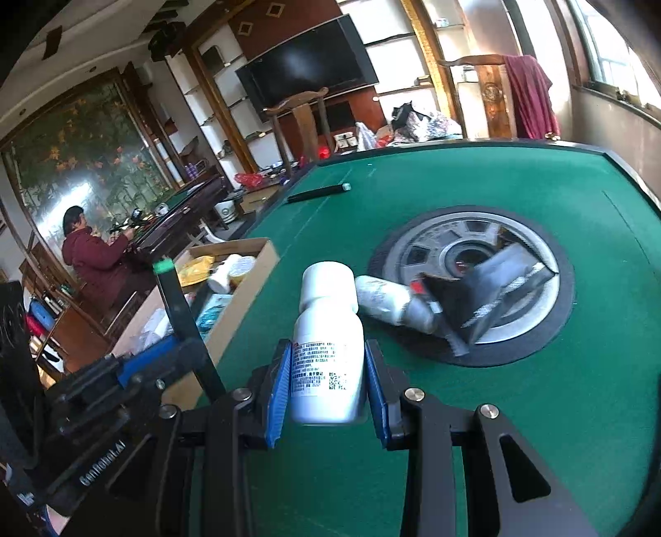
(1) At which pixel can you see any box, and how far away, in inches? (Use "skip" if it's out of view.)
Solution: (244, 306), 12.0 inches
(2) Which is further off, the spot at (246, 316) or the dark packet? (Use "skip" if it's out of view.)
Solution: The spot at (246, 316)
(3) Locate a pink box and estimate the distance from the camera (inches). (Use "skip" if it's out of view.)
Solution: skip
(4) What is the depth value of the white pill bottle in inches? (Use "skip" if it's out of view.)
Solution: 4.0 inches
